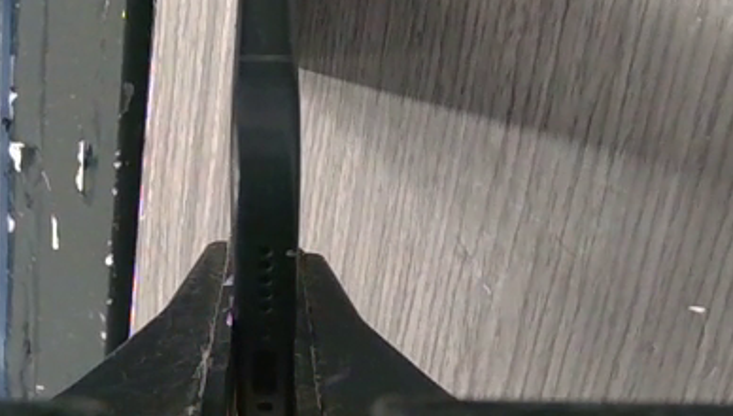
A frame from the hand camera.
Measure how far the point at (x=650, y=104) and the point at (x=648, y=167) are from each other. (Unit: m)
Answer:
0.014 metres
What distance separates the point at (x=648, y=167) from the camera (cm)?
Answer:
19.0 centimetres
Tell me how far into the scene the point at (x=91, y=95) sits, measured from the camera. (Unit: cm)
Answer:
27.6 centimetres
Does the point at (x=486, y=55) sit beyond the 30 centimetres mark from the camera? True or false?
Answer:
False
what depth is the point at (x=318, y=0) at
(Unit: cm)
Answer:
22.2 centimetres
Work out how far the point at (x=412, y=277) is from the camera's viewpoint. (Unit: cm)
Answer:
22.8 centimetres
